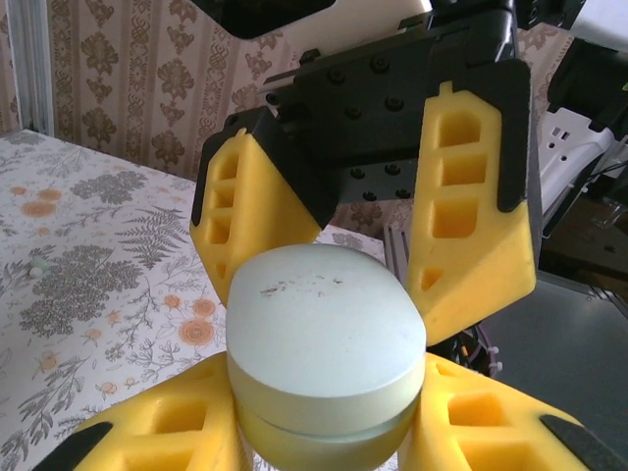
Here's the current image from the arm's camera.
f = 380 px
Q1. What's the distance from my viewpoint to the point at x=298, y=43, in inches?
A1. 5.7 in

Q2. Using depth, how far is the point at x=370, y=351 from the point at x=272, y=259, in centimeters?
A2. 3.6 cm

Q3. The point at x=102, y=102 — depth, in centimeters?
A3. 73.3 cm

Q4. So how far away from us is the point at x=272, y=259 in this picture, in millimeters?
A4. 91 mm

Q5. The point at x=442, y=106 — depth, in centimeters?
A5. 9.9 cm

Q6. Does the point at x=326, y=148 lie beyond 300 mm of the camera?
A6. no

